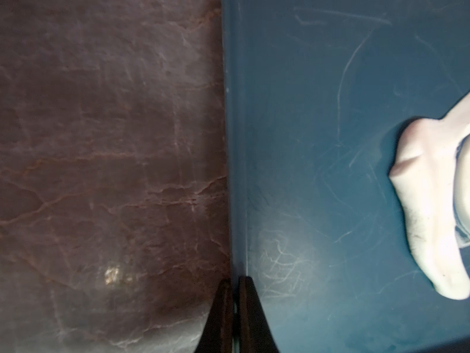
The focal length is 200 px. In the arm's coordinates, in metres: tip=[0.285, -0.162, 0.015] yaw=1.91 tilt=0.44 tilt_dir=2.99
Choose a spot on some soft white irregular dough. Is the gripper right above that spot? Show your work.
Soft white irregular dough: at (423, 171)
Spot straight below the gripper: (235, 283)
Error right in the picture: about 0.096 m
Error up in the picture: about 0.051 m
Picture right, in the arm's axes = (cos(yaw), sin(yaw)) = (cos(1.91), sin(1.91)) = (-0.333, 0.943)
Picture up, in the arm's axes = (-sin(yaw), cos(yaw)) = (-0.943, -0.333)
Move = error right * picture right + error up * picture up = 0.096 * (-0.333, 0.943) + 0.051 * (-0.943, -0.333) = (-0.080, 0.074) m
Goal = tip + move = (0.285, -0.162) + (-0.080, 0.074) = (0.205, -0.088) m
Length of the move = sqrt((-0.080)^2 + 0.074^2) = 0.109 m
Lined up (within 0.02 m)? 0.109 >= 0.02, so no
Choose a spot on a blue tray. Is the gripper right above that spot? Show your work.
Blue tray: at (335, 69)
Spot straight below the gripper: (235, 283)
Error right in the picture: about 0.047 m
Error up in the picture: about 0.096 m
Picture right, in the arm's axes = (cos(yaw), sin(yaw)) = (cos(1.91), sin(1.91)) = (-0.333, 0.943)
Picture up, in the arm's axes = (-sin(yaw), cos(yaw)) = (-0.943, -0.333)
Move = error right * picture right + error up * picture up = 0.047 * (-0.333, 0.943) + 0.096 * (-0.943, -0.333) = (-0.106, 0.012) m
Goal = tip + move = (0.285, -0.162) + (-0.106, 0.012) = (0.179, -0.150) m
Length of the move = sqrt((-0.106)^2 + 0.012^2) = 0.107 m
Lined up (within 0.02 m)? 0.107 >= 0.02, so no
